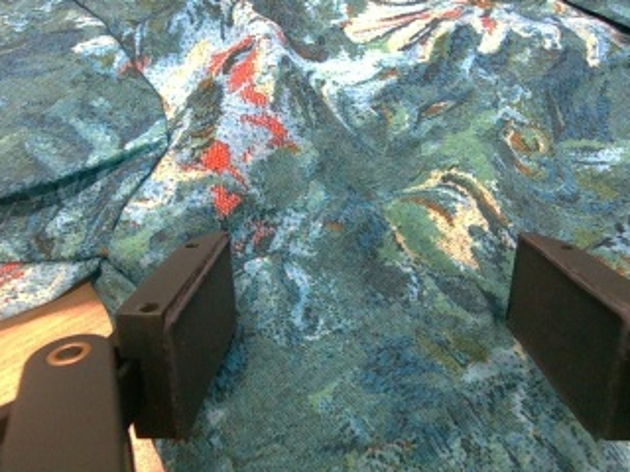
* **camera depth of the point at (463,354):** 99 mm
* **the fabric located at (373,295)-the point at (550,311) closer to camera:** the point at (550,311)
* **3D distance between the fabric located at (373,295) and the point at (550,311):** 43 mm
